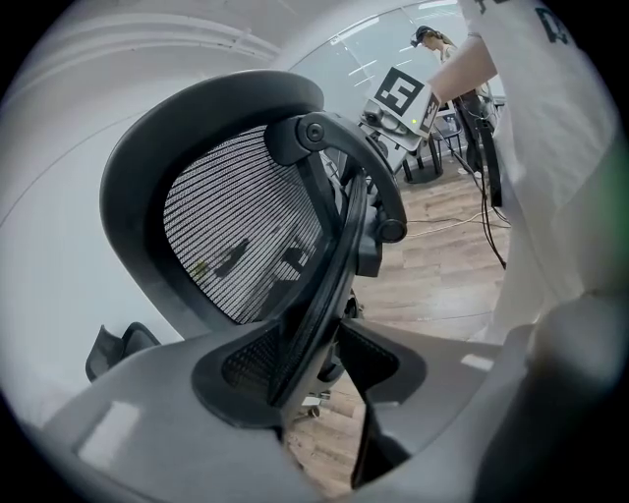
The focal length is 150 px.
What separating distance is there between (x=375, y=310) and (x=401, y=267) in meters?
0.401

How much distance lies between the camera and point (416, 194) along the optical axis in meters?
1.514

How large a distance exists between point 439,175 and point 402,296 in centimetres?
171.8

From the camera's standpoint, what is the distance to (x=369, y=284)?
1155mm

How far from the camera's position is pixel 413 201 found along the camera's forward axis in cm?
146.1

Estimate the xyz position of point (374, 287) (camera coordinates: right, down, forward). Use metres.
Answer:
(0.501, 0.314, 1.106)

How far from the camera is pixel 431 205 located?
49.01 inches

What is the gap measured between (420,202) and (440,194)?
0.259m

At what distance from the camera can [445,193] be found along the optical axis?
121.8 centimetres

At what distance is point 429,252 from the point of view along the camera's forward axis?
972 mm

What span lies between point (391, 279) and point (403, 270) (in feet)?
0.385

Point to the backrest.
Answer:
[236,227]

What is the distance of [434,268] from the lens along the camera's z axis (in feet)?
2.858

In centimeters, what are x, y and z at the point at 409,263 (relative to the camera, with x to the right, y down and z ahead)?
(76.7, 12.4, 104.1)

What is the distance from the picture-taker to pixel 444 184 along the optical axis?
51.22 inches
